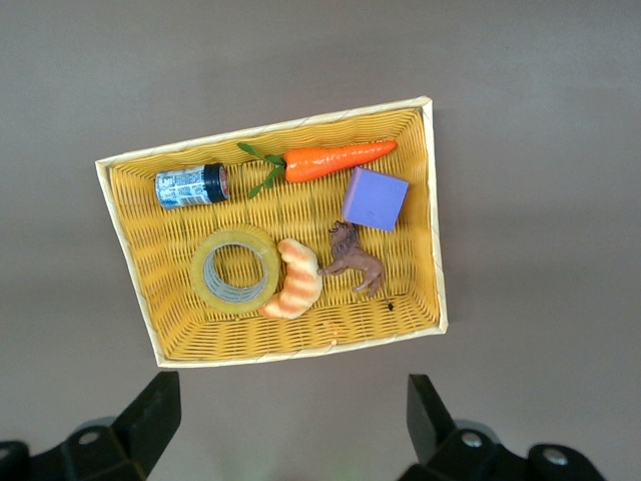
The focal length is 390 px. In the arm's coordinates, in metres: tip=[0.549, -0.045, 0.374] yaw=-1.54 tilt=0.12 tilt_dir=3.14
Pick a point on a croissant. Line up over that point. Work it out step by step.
Croissant: pixel (303, 283)
Going straight down, the gripper lands at: (313, 221)
Offset right in the image: about -0.012 m
Offset up in the image: about -0.075 m
Image right, in the arm's axes = (cos(yaw), sin(yaw)) = (cos(-1.54), sin(-1.54)) = (0.031, -1.000)
Image up, in the arm's axes = (-sin(yaw), cos(yaw)) = (1.000, 0.031)
Move = offset right * image right + offset up * image up = -0.012 * (0.031, -1.000) + (-0.075) * (1.000, 0.031) = (-0.075, 0.010) m
New position = tip + move = (0.549, -0.045) + (-0.075, 0.010) = (0.474, -0.035) m
Length of the move = sqrt((-0.075)^2 + 0.010^2) = 0.076 m
Lined up before moving (within 0.02 m)? 0.076 >= 0.02, so no
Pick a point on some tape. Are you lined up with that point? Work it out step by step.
Tape: pixel (232, 300)
Going straight down, the gripper lands at: (313, 221)
Offset right in the image: about -0.106 m
Offset up in the image: about -0.095 m
Image right, in the arm's axes = (cos(yaw), sin(yaw)) = (cos(-1.54), sin(-1.54)) = (0.031, -1.000)
Image up, in the arm's axes = (-sin(yaw), cos(yaw)) = (1.000, 0.031)
Move = offset right * image right + offset up * image up = -0.106 * (0.031, -1.000) + (-0.095) * (1.000, 0.031) = (-0.098, 0.103) m
New position = tip + move = (0.549, -0.045) + (-0.098, 0.103) = (0.451, 0.058) m
Length of the move = sqrt((-0.098)^2 + 0.103^2) = 0.142 m
Lined up (within 0.02 m)? 0.142 >= 0.02, so no
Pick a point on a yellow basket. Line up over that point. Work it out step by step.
Yellow basket: pixel (192, 335)
Going straight down, the gripper lands at: (313, 221)
Offset right in the image: about -0.175 m
Offset up in the image: about -0.160 m
Image right, in the arm's axes = (cos(yaw), sin(yaw)) = (cos(-1.54), sin(-1.54)) = (0.031, -1.000)
Image up, in the arm's axes = (-sin(yaw), cos(yaw)) = (1.000, 0.031)
Move = offset right * image right + offset up * image up = -0.175 * (0.031, -1.000) + (-0.160) * (1.000, 0.031) = (-0.165, 0.170) m
New position = tip + move = (0.549, -0.045) + (-0.165, 0.170) = (0.384, 0.125) m
Length of the move = sqrt((-0.165)^2 + 0.170^2) = 0.237 m
Lined up before moving (within 0.02 m)? 0.237 >= 0.02, so no
